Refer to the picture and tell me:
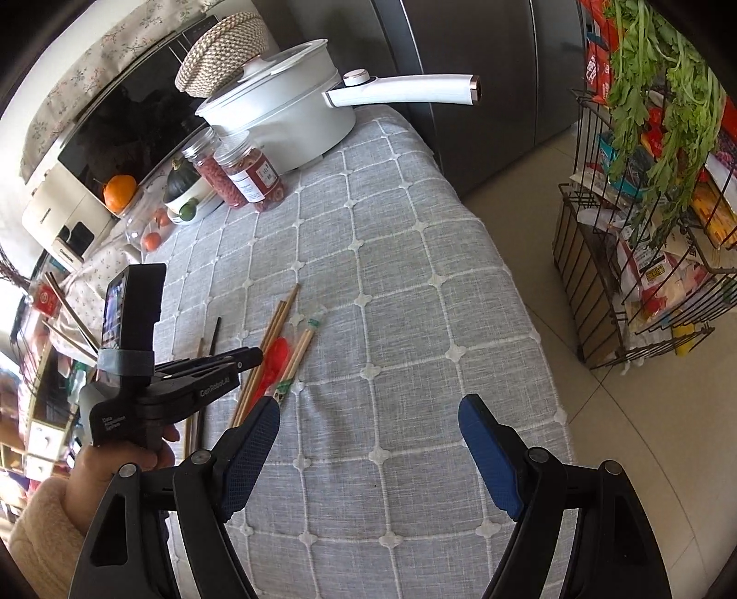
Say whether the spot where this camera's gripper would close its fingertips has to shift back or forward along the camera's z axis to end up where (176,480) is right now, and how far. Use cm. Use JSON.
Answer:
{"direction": "back", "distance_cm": 7.2}

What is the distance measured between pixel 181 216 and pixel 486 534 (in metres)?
0.548

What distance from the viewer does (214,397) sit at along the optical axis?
0.161 metres

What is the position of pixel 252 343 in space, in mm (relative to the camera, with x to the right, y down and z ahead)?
(-128, 20, 288)

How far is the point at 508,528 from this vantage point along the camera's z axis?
0.474 feet

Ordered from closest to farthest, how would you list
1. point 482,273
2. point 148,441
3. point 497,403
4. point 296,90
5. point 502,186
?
point 148,441, point 497,403, point 482,273, point 296,90, point 502,186

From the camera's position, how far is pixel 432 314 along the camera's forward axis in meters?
0.237

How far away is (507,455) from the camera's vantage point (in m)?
0.072

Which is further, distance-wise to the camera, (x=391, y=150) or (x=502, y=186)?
(x=502, y=186)

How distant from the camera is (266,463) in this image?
0.744 feet

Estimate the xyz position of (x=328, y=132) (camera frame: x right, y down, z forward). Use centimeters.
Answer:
(-6.4, -28.7, 35.3)

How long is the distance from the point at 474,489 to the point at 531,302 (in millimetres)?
452

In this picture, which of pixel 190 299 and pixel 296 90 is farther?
pixel 190 299

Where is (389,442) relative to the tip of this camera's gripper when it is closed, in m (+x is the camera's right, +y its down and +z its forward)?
(0.013, 0.054, 0.075)

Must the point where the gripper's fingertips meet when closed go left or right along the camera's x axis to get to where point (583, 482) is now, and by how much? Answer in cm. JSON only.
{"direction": "right", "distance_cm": 6.4}

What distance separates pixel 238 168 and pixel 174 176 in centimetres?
20.8

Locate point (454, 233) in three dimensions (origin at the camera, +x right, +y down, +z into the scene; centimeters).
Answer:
(8.3, -8.9, 26.3)

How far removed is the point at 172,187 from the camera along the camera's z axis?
1.249 feet

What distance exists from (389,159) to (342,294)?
213 millimetres

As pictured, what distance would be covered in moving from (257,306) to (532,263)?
1.783ft

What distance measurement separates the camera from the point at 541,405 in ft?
0.583

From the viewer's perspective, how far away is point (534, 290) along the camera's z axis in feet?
1.686

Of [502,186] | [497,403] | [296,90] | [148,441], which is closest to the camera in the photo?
[148,441]

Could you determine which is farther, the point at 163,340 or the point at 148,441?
the point at 163,340

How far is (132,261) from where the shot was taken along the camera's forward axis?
0.512 metres

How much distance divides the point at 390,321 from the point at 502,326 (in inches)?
3.79

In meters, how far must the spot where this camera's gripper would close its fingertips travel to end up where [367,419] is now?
0.097
